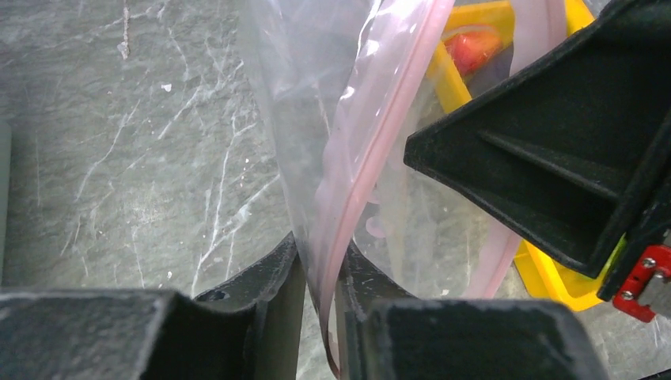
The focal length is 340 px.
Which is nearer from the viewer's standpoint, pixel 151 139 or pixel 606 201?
pixel 606 201

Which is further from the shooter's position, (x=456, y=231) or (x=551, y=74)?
(x=456, y=231)

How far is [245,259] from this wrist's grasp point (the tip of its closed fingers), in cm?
22.7

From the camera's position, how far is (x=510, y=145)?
10.8cm

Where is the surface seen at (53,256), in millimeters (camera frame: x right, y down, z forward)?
(-274, 62, 329)

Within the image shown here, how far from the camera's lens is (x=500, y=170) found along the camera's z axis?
0.12 m

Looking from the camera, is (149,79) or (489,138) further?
(149,79)

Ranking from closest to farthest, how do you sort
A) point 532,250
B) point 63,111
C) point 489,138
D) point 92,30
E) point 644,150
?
point 644,150 < point 489,138 < point 532,250 < point 63,111 < point 92,30

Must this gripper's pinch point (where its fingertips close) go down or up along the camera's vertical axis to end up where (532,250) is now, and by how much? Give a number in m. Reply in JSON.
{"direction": "down", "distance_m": 0.041}

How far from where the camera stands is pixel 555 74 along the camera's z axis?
9.6 centimetres

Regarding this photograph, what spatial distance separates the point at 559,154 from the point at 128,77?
0.45 m

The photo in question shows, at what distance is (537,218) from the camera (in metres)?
0.11

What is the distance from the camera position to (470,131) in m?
0.12

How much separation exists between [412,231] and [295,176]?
14.7 centimetres

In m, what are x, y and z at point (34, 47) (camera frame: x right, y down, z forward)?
(-0.356, -0.172, 0.401)

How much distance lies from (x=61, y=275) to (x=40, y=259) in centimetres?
2.6

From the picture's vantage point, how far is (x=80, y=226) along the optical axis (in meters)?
0.34

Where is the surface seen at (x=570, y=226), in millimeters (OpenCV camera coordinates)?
(72, 10, 103)

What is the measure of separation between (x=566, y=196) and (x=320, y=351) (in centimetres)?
29.1

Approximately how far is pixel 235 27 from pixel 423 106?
270 millimetres

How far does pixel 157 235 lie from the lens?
34.9 centimetres

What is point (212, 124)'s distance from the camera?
399 millimetres

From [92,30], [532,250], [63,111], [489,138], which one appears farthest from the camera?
[92,30]

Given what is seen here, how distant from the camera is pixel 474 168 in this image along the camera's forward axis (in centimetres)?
12.4

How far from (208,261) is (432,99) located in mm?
336

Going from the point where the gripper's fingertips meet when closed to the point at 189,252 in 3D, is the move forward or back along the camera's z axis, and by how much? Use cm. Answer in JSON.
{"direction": "forward", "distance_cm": 19.9}

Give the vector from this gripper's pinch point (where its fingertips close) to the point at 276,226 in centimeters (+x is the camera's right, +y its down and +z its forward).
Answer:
(-5.7, 1.9, 22.0)
